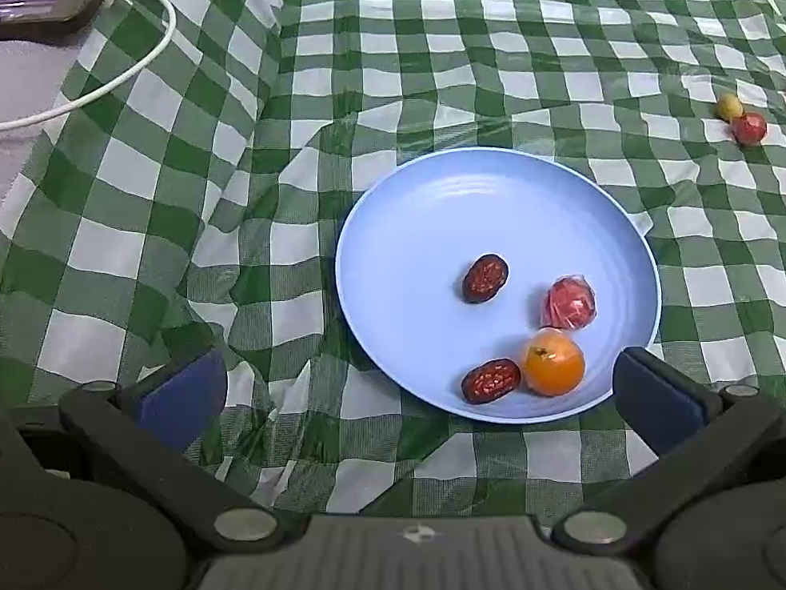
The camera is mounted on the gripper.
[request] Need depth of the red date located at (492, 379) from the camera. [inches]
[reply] 12.2
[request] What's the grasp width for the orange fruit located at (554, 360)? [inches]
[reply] 1.3
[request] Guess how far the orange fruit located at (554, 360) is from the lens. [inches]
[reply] 12.0
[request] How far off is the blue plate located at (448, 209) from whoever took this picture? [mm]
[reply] 401
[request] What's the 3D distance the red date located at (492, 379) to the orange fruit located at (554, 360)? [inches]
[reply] 1.4
